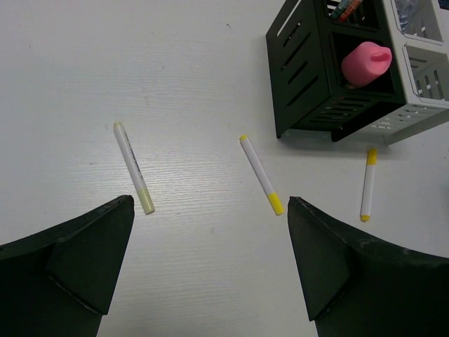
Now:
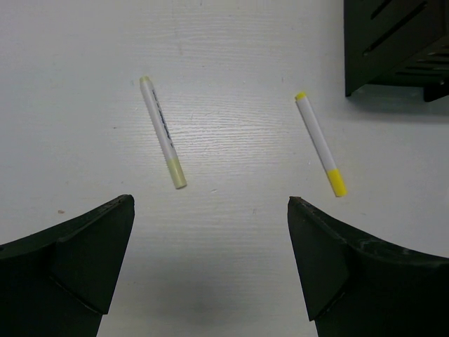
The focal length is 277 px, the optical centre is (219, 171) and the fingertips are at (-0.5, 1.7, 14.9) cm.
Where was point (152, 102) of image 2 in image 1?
[124, 142]
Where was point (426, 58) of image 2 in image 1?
[326, 111]
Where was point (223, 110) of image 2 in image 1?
[183, 149]
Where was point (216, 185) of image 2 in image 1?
[179, 210]
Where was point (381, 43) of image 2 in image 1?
[296, 100]
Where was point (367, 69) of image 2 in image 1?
[289, 118]
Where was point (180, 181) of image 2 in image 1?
[149, 207]
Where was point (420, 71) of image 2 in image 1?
[324, 120]
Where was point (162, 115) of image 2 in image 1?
[133, 153]
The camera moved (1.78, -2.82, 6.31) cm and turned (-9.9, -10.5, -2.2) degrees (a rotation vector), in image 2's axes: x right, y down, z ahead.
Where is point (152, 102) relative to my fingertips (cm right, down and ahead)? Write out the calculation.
In image 1: (124, 142)
Lens distortion: small
Without the rotation = (124, 142) rotated by (9.9, 10.5, 2.2) degrees = (178, 92)
Shift in x = 178 - 152 = 26 px
Pixels from centre = 178 - 219 = -41 px
Depth = (focal length * move right - pixels from centre * move ahead) / shift = (277 * 1.78 - (-41) * 6.31) / 26 = (493.06 - (-258.71)) / 26 = 751.77 / 26 = 28.9 cm
Right of the camera = (x - centre x) * depth / focal length = (152 - 219) * 28.9 / 277 = -7.0 cm
Down from the camera = (y - centre y) * depth / focal length = (102 - 171) * 28.9 / 277 = -7.2 cm
Offset = (right, down, depth) - fingertips = (-7.0, -7.2, 28.9) - (-0.5, 1.7, 14.9) = (-6.5, -8.9, 14.0) cm
Between the fingers? no
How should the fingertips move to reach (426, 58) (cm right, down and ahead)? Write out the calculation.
In image 1: (326, 111)
Lens distortion: too large to triangulate
Depth by eye ≈ 24.1 cm
Right of the camera ≈ 18.4 cm
Down from the camera ≈ -9.9 cm
Offset = (right, down, depth) - fingertips = (18.4, -9.9, 24.1) - (-0.5, 1.7, 14.9) = (18.9, -11.6, 9.2) cm
Between the fingers? no
